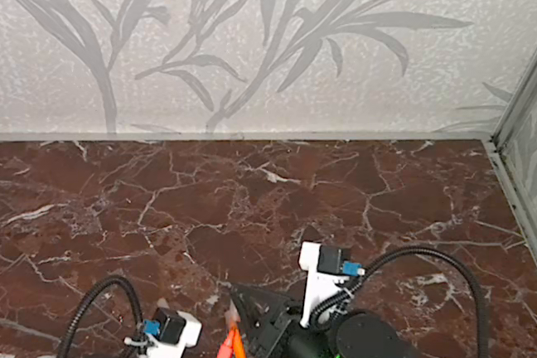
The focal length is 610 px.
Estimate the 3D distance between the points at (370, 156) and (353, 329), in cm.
70.4
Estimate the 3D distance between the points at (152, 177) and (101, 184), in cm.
9.9
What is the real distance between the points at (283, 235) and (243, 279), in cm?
12.0
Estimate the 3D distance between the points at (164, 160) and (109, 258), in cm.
25.1
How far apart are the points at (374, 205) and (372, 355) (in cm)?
62.0
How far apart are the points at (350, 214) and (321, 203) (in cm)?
5.7
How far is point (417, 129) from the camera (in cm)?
128.6
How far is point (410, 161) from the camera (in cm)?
121.0
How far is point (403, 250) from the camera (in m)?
0.674
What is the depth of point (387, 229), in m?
1.102
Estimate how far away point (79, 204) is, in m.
1.133
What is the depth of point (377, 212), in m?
1.122
